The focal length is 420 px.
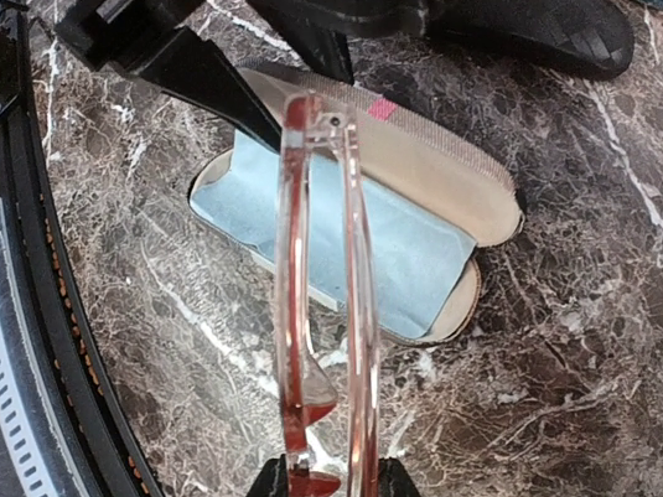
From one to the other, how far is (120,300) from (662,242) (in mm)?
328

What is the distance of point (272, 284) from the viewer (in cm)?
22.8

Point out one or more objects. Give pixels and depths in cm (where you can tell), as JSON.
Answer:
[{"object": "sunglasses", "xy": [295, 248]}, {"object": "black case", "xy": [542, 17], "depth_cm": 20.4}, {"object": "open case", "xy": [443, 169], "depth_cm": 16.7}, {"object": "table", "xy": [592, 334], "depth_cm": 18.9}, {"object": "pale blue cloth", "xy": [381, 242], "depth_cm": 20.3}]

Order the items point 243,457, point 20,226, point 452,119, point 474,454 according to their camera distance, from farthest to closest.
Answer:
point 20,226
point 452,119
point 243,457
point 474,454

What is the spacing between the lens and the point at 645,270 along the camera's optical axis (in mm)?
190

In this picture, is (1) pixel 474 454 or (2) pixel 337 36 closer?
(2) pixel 337 36

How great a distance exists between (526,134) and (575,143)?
0.031 m

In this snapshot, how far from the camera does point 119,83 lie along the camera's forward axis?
29.8 centimetres

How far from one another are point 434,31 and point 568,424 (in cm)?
24.1

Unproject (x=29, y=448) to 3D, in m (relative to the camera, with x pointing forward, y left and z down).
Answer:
(0.228, 0.218, 0.141)

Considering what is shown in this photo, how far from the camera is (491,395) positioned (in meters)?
0.192

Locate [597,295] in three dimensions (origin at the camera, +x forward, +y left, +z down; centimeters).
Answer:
(19.3, -14.0, 2.4)

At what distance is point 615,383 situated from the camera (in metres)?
0.179

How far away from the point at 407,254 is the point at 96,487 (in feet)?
0.790

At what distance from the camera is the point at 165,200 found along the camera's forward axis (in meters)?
0.257

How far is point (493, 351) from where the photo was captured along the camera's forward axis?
0.647 ft

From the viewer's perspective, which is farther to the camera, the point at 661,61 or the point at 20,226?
the point at 20,226

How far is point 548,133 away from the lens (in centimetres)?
22.1
